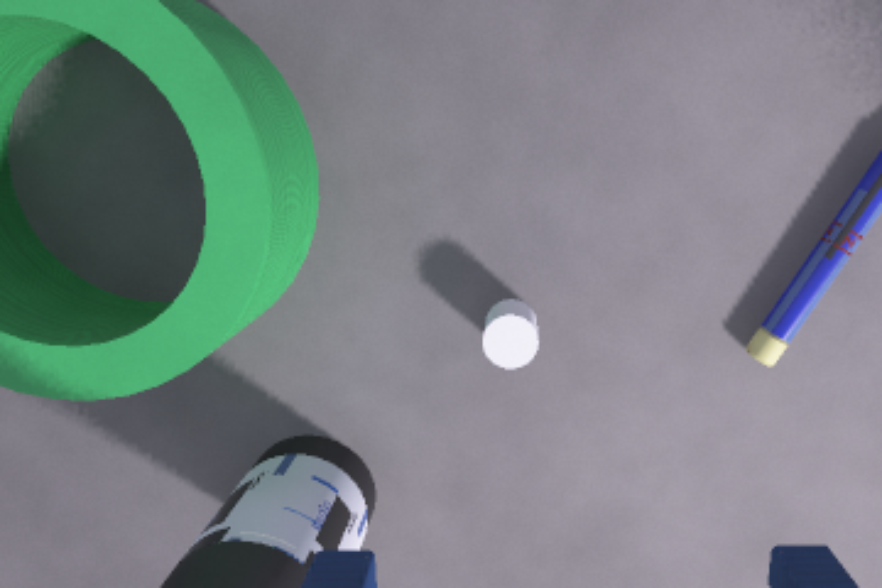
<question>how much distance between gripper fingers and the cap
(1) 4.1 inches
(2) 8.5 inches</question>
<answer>(1) 4.1 inches</answer>
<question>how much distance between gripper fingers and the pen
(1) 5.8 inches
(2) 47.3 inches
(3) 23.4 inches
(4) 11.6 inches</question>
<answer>(1) 5.8 inches</answer>
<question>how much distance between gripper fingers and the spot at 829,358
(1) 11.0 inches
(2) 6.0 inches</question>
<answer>(2) 6.0 inches</answer>
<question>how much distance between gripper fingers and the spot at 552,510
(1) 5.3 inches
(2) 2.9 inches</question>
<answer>(1) 5.3 inches</answer>
